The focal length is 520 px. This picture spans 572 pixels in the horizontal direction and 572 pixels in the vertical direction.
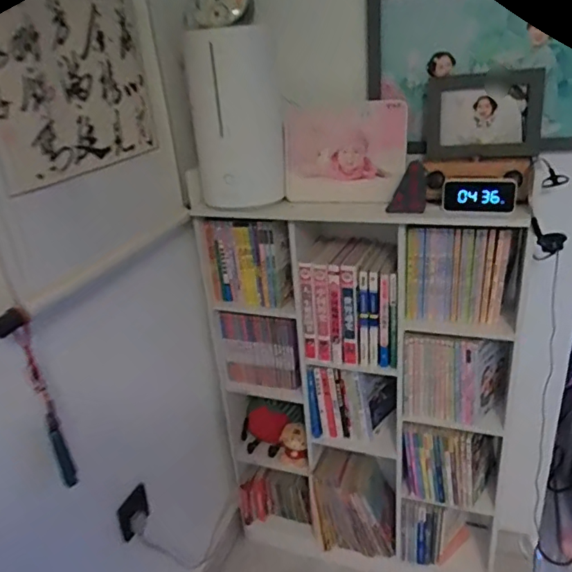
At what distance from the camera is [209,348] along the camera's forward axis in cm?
145.5

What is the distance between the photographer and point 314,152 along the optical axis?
4.107 ft

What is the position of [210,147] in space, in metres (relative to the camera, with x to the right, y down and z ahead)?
(-0.164, -0.301, 1.127)

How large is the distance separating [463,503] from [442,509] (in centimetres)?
8.6

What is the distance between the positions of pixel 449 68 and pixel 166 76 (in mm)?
599

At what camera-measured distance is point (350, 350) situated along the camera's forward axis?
1218mm

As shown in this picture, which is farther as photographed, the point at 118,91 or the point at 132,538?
the point at 132,538

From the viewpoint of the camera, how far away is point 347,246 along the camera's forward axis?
1.27 metres

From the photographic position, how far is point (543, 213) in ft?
3.49

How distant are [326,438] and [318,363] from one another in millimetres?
256

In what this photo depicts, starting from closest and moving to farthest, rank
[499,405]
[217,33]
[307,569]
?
1. [217,33]
2. [499,405]
3. [307,569]

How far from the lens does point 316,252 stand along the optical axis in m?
1.24

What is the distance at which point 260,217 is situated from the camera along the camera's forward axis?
1.22 m

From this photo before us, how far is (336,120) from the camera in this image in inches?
51.13

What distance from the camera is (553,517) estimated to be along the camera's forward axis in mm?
1649

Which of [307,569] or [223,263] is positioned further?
[307,569]

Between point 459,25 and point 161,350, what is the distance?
106.5 cm

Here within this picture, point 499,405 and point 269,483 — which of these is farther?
point 269,483

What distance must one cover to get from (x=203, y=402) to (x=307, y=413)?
1.147ft

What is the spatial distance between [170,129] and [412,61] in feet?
1.77

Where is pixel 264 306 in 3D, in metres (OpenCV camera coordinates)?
(-0.054, 0.050, 1.279)

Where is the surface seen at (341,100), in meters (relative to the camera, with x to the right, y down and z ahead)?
(0.137, -0.462, 1.294)

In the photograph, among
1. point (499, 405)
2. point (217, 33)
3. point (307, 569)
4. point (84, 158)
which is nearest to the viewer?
point (84, 158)
